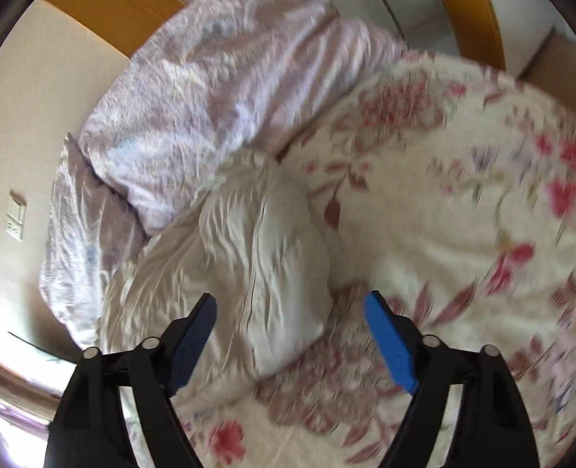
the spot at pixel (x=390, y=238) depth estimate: 16.5 cm
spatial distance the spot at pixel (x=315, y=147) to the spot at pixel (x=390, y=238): 15.8 cm
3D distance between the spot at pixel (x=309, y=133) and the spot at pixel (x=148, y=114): 23.7 cm
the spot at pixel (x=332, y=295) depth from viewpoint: 17.5 cm
